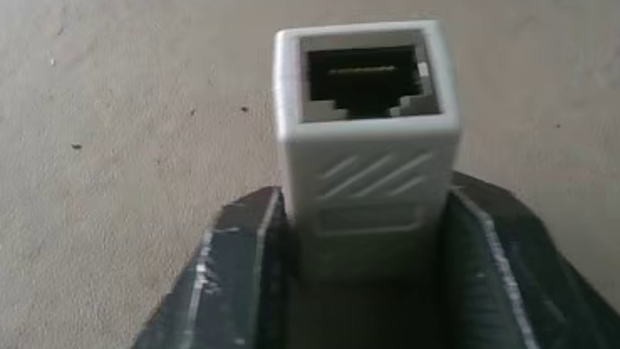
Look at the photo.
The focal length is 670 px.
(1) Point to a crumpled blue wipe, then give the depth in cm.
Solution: Not found.
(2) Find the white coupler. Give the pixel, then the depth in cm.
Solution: (362, 140), 7.9 centimetres
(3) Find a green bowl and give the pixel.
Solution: Green bowl not found.
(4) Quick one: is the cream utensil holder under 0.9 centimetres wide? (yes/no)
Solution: Cream utensil holder not found.
